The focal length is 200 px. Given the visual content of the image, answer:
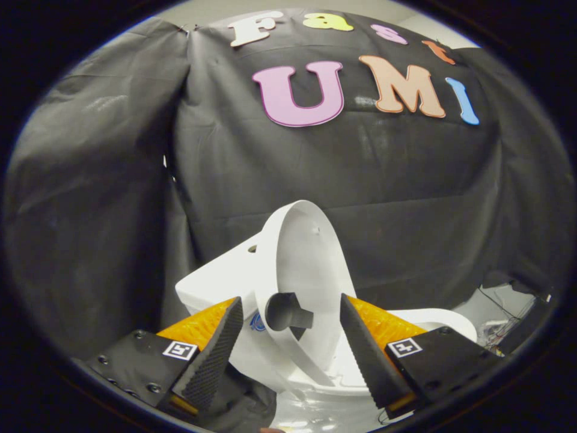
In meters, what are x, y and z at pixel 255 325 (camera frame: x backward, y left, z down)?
(-0.227, 0.046, 0.168)

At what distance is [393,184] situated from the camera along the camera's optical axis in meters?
0.613

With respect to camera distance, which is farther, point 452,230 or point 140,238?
point 452,230

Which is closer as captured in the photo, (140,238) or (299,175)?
(140,238)

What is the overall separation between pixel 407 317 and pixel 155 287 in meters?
0.698

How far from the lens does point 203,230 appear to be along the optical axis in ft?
2.014

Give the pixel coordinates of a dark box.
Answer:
(525,325)

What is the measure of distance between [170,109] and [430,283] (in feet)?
4.388

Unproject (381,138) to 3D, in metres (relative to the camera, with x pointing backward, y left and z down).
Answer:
(-0.570, -0.315, -0.311)

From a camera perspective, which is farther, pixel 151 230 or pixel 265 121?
pixel 265 121

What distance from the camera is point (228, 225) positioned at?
2.073 feet

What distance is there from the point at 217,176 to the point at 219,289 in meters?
0.475

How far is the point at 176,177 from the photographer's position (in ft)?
1.939

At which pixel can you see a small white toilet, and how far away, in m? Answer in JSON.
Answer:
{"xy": [218, 282], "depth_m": 0.249}

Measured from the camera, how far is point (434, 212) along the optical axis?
630 millimetres

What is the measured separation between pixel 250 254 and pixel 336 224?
1.237 feet

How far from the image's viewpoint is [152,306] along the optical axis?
37.2cm

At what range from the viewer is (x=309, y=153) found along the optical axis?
23.36 inches

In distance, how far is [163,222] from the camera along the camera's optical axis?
1.669 feet
